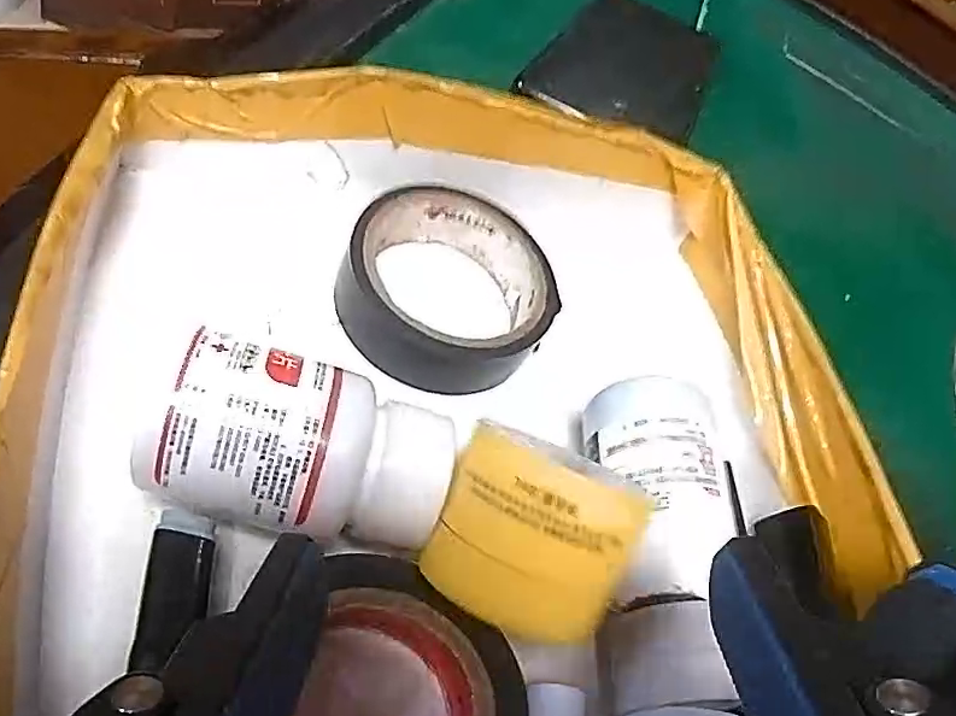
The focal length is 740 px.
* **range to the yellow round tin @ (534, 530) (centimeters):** 13.8
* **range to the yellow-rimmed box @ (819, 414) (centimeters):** 18.2
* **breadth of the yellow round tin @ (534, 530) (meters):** 0.039
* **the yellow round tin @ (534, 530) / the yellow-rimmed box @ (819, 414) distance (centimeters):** 9.0
